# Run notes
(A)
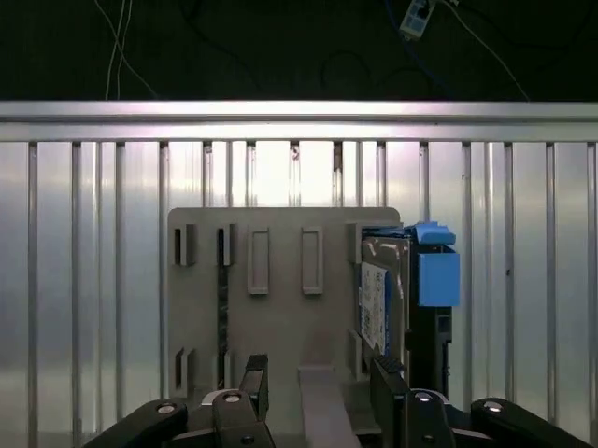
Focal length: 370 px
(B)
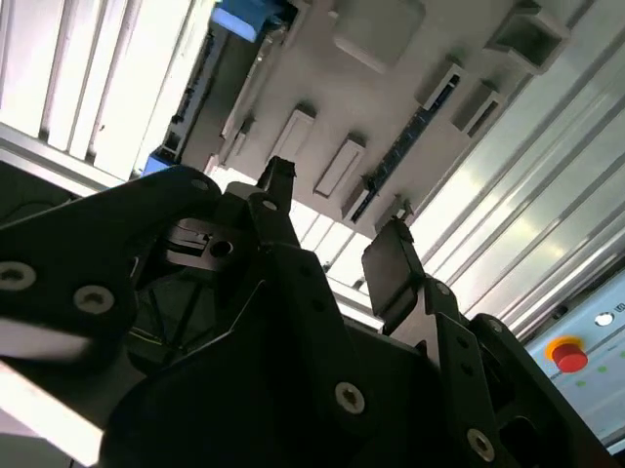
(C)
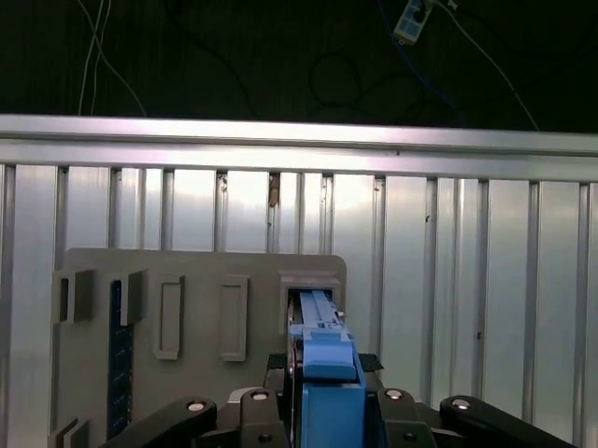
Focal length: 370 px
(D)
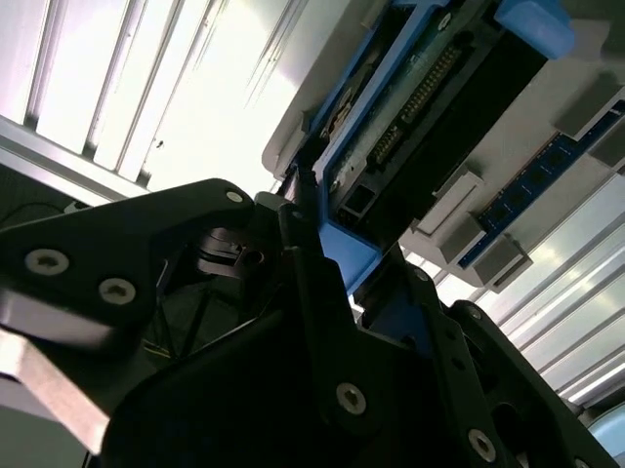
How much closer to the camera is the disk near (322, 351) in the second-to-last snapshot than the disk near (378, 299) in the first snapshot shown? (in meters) 0.112 meters
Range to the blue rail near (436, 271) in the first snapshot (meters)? approx. 0.180 meters
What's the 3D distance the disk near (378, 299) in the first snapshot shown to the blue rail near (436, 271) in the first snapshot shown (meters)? approx. 0.069 meters
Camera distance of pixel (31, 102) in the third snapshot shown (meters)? approx. 1.103 meters
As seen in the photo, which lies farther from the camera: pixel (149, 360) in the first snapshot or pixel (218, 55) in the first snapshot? pixel (218, 55) in the first snapshot
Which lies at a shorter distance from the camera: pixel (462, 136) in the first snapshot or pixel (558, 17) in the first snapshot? pixel (462, 136) in the first snapshot
